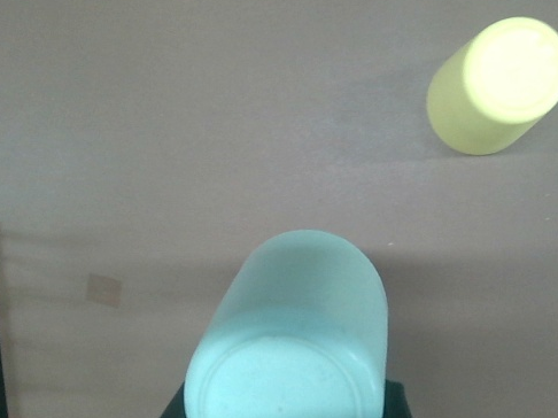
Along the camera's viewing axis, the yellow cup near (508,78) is 238 mm out.
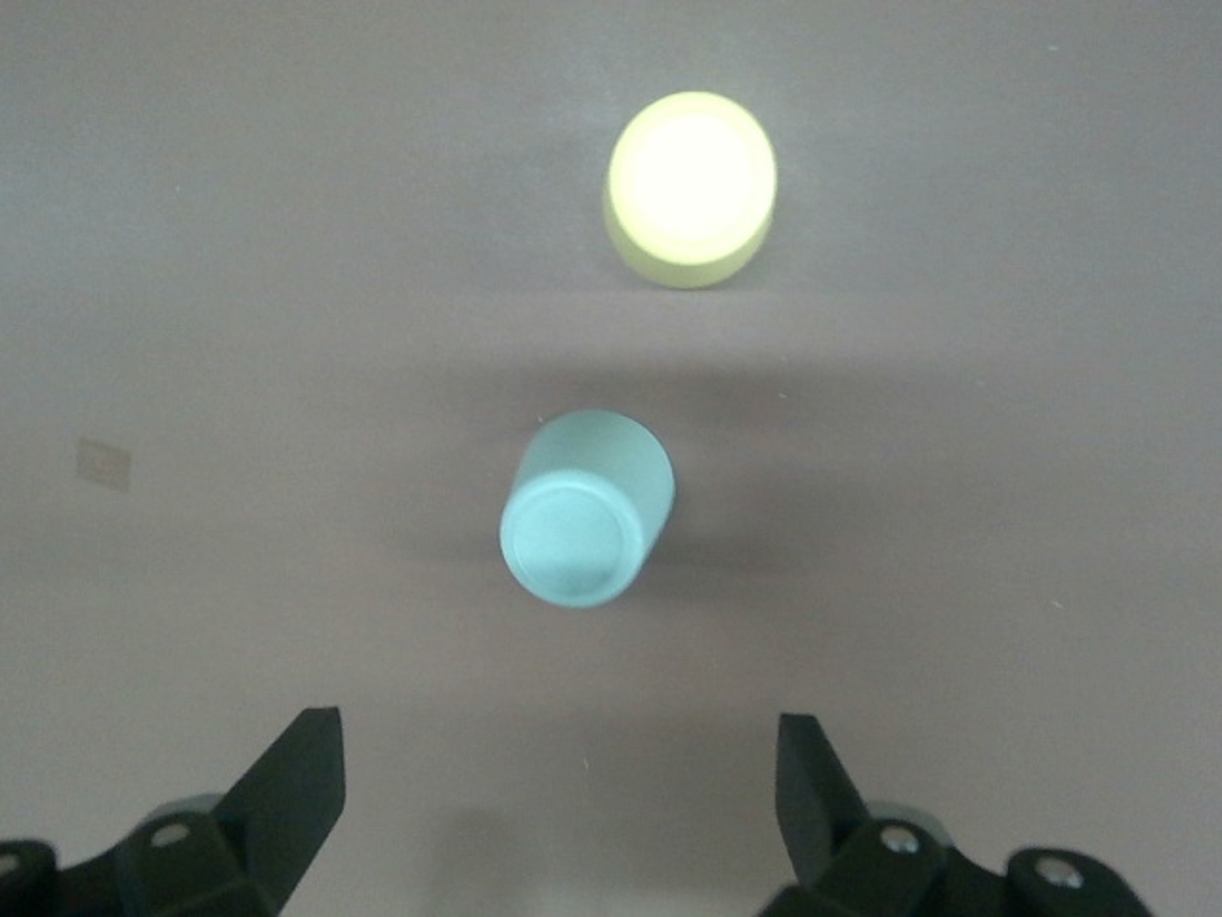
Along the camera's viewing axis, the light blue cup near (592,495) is 274 mm out.
